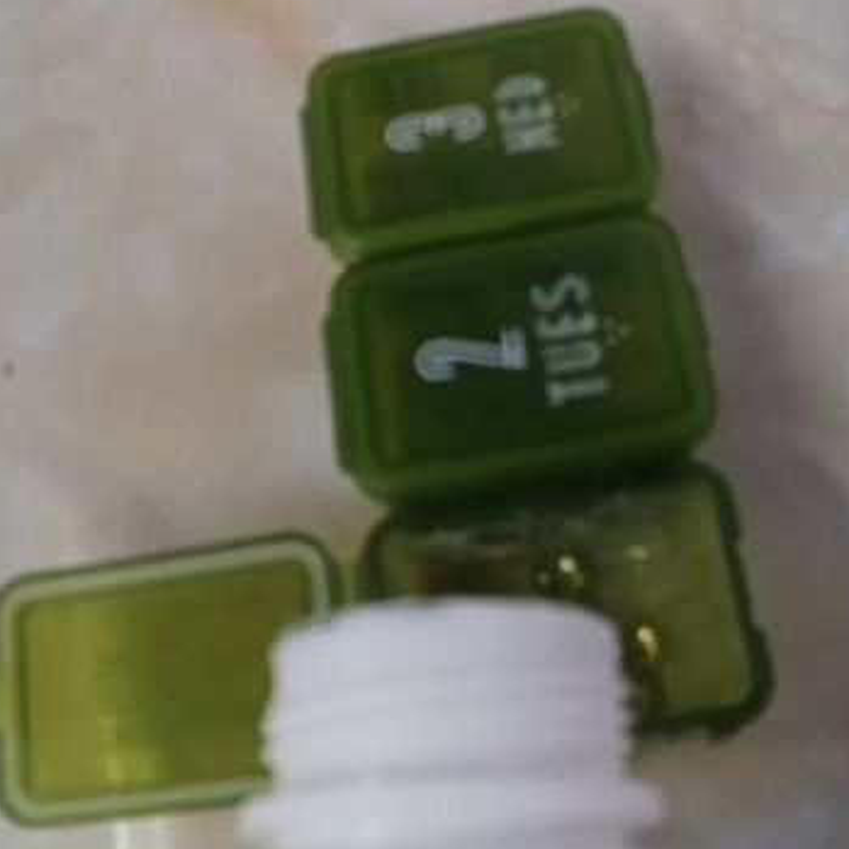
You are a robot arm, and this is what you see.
What's farther from the viewpoint: the white pill bottle or the green pill box at <504, 127>?

The green pill box.

What length does the green pill box at <504, 127> have?

41 mm.

